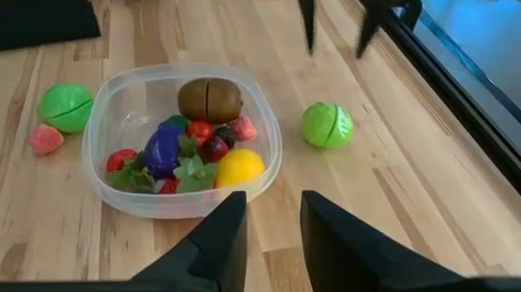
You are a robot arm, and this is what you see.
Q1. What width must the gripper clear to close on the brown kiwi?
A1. Approx. 46 mm

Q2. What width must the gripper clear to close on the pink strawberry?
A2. Approx. 28 mm

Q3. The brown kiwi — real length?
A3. Approx. 64 mm

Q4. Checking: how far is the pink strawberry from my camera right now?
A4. Approx. 341 mm

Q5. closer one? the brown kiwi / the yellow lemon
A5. The yellow lemon

